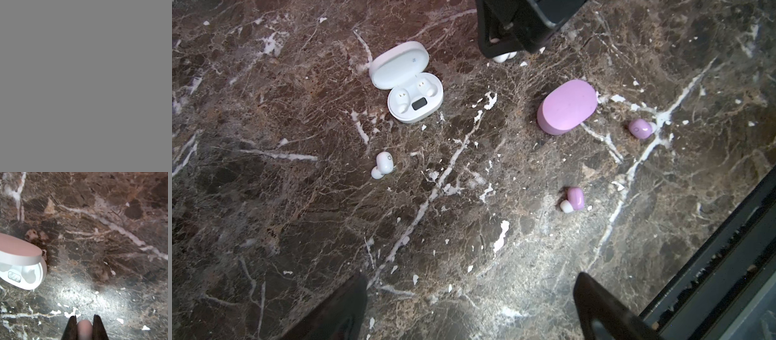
Straight-line range from the fingertips to the open white charging case at <20, 272>: 8.0 cm.
Distance from the claw tips to the white earbud at <84, 332> is estimated at 0.9 cm.
